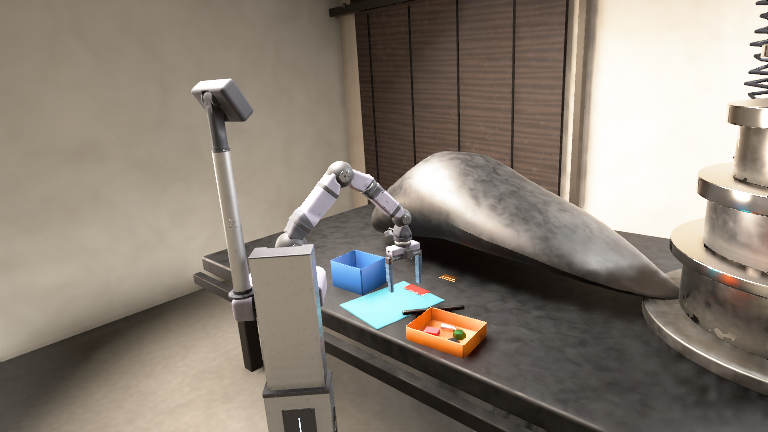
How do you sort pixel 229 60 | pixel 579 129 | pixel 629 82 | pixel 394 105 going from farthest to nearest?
1. pixel 394 105
2. pixel 229 60
3. pixel 579 129
4. pixel 629 82

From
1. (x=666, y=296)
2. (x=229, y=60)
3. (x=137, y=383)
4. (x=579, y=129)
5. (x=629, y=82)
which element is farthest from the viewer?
(x=229, y=60)

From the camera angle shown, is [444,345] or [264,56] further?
[264,56]

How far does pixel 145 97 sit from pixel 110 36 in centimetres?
47.3

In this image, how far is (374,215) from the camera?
2517 millimetres

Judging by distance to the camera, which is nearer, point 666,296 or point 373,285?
point 666,296

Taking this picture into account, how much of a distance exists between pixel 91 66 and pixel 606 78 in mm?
3675

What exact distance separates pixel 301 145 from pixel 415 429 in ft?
10.50

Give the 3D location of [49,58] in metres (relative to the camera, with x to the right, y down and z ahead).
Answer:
(-2.273, -1.070, 3.174)

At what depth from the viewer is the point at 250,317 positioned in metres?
1.47

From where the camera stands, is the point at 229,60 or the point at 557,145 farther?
the point at 229,60

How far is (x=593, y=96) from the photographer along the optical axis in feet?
11.09

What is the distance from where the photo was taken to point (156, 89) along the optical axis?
3702mm

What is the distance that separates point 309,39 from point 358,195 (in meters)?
1.74

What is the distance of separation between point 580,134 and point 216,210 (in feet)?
10.22

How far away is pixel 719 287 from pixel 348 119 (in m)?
4.18

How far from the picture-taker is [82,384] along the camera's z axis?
114.65 inches

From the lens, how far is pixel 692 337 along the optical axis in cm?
153.8

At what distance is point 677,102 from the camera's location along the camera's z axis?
9.965 ft

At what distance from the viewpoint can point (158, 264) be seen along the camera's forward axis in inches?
154.12

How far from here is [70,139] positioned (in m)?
3.33

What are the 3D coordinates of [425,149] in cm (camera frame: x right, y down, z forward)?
(39.7, -63.6, 446.6)

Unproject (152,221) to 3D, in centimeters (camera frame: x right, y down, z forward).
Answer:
(-189.8, 4.5, 382.8)
